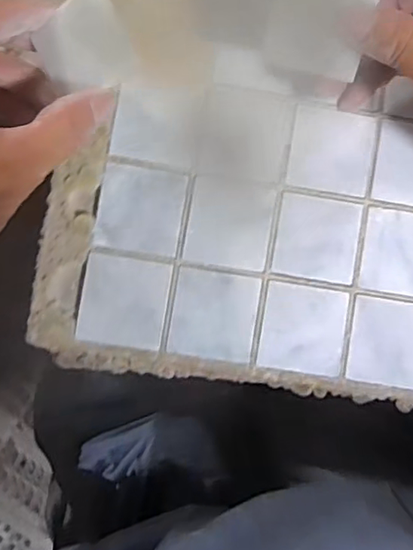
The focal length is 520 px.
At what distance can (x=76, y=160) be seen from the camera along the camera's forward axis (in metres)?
0.29

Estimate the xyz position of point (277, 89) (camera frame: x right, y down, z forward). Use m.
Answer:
(0.041, -0.107, 0.287)

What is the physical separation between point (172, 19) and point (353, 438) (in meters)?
0.31

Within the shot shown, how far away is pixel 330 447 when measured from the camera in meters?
0.40

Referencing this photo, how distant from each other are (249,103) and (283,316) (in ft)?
0.41

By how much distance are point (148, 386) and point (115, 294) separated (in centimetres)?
14.2

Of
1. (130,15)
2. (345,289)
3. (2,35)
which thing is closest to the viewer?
(2,35)

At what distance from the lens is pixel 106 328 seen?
0.32m

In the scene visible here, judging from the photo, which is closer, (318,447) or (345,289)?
(345,289)

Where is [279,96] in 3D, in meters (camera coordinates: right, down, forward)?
(0.042, -0.103, 0.288)

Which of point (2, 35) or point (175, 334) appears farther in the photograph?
point (175, 334)

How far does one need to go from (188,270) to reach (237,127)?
86 millimetres

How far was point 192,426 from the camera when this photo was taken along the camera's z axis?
0.40 metres

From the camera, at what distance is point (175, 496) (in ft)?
1.25

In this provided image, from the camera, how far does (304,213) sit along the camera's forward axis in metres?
0.30

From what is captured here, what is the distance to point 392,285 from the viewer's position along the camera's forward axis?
12.30 inches

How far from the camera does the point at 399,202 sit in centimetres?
30.4

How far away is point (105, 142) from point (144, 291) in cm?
8.7

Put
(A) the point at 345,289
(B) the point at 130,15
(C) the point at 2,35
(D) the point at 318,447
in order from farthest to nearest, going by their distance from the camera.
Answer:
(D) the point at 318,447, (A) the point at 345,289, (B) the point at 130,15, (C) the point at 2,35

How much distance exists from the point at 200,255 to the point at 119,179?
6.3 cm

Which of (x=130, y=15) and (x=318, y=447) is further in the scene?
(x=318, y=447)

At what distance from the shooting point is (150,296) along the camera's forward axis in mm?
313

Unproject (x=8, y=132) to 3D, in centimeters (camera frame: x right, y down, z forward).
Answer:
(-8.1, -5.9, 21.1)
